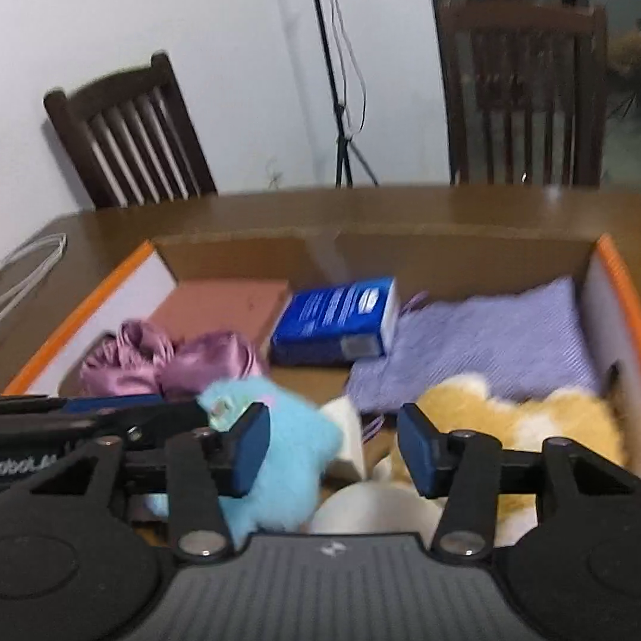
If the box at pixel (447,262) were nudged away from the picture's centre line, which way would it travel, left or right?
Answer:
Right.
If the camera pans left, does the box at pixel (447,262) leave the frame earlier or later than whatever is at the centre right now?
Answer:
Earlier.
